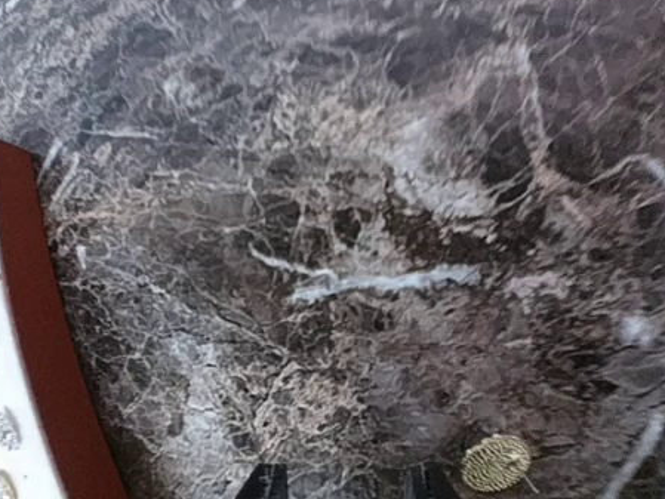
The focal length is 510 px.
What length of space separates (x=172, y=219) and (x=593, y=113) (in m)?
0.12

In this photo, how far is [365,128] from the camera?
0.13 metres

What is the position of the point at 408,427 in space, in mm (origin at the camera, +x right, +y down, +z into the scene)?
(18, 42, 114)

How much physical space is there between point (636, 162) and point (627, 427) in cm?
6.1

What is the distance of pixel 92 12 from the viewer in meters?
0.19

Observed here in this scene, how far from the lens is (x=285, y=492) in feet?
0.31

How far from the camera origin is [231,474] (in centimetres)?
12.8

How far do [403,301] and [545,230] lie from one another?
0.123 feet

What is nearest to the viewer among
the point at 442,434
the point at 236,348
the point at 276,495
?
the point at 276,495

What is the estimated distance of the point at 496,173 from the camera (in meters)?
0.12

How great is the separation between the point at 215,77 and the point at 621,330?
0.445 feet

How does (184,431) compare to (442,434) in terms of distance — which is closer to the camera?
(442,434)

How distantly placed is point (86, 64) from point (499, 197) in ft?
0.55

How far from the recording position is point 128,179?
15.9cm

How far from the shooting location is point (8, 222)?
0.511 ft

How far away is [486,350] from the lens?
11.1 cm

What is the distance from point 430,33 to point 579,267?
0.07 meters

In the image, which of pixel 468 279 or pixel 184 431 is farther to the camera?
pixel 184 431

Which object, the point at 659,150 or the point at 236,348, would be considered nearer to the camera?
the point at 659,150

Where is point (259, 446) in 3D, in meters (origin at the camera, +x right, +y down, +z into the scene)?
(-0.019, 0.052, 0.127)

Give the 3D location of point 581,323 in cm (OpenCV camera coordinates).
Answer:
(5.6, 1.7, 10.4)

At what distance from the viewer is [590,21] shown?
0.369ft

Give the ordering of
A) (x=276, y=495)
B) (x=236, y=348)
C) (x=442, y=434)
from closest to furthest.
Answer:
1. (x=276, y=495)
2. (x=442, y=434)
3. (x=236, y=348)
